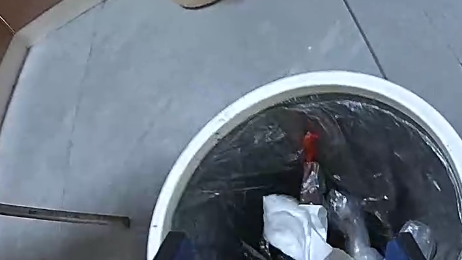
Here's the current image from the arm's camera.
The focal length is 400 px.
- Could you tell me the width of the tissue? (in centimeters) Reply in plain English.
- roughly 6.3 cm
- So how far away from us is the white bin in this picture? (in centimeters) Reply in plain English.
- 33.2 cm.
